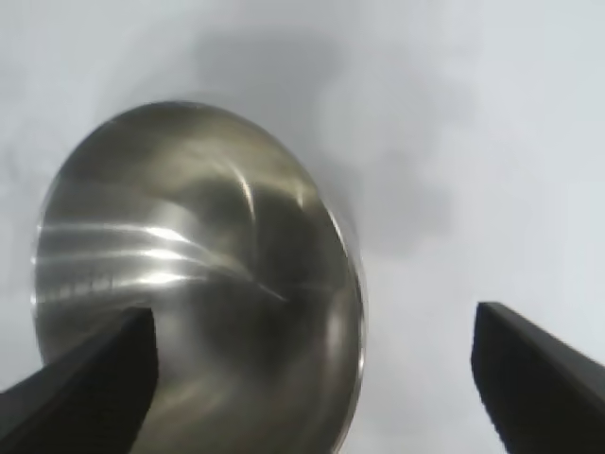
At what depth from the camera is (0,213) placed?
39.0 cm

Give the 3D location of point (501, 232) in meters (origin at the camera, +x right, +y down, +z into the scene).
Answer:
(0.105, 0.009, 0.260)

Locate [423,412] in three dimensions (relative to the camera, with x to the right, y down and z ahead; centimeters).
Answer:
(6.5, 11.0, 27.2)

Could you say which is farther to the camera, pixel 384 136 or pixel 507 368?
pixel 384 136

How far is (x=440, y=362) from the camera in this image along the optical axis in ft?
0.885

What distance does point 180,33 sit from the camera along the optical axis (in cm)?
33.4

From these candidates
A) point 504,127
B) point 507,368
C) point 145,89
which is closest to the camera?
point 507,368

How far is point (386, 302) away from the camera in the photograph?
0.281 m

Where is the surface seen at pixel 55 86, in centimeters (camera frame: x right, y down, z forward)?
(-19.1, -9.9, 37.3)

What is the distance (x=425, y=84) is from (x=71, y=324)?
0.243 metres

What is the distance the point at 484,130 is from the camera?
0.867 feet

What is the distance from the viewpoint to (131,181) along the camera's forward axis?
0.916 feet

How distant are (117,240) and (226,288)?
7.2 cm

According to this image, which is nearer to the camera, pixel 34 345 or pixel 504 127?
pixel 504 127

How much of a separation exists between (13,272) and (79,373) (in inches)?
13.85

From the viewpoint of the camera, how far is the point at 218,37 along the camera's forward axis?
32.3 centimetres

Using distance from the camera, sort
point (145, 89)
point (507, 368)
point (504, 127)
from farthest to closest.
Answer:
point (145, 89) > point (504, 127) > point (507, 368)

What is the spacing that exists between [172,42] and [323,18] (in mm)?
110

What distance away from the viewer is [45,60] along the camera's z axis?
378mm

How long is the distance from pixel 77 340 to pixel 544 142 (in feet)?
0.911

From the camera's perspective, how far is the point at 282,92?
306mm

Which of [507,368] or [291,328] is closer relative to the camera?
[507,368]

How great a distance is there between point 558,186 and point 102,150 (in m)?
0.237
